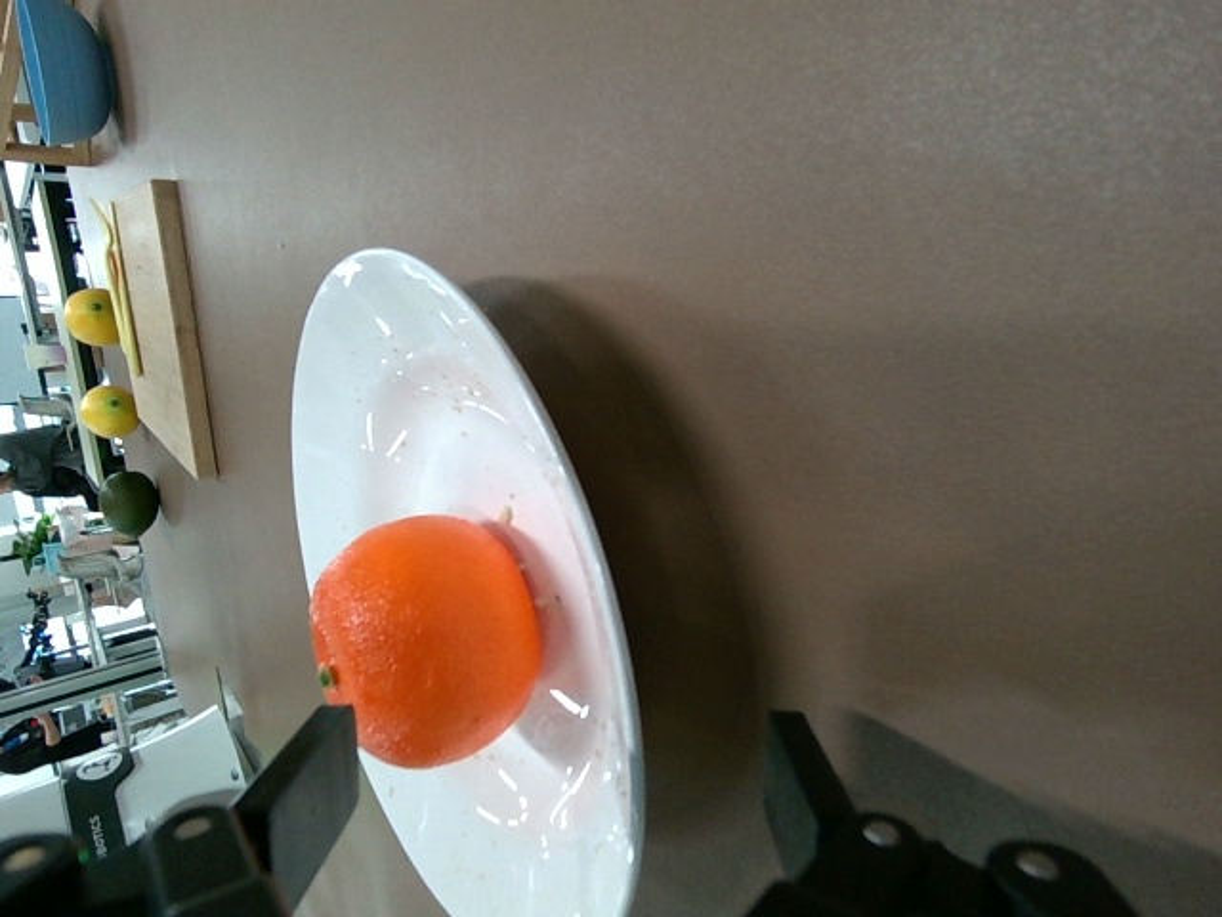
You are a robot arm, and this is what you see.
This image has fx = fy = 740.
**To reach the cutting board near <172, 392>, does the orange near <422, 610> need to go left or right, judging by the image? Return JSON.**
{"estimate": "left"}

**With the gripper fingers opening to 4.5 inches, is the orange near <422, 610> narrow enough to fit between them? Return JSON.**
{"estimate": true}

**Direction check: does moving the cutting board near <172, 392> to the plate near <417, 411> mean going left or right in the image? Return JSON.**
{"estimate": "right"}

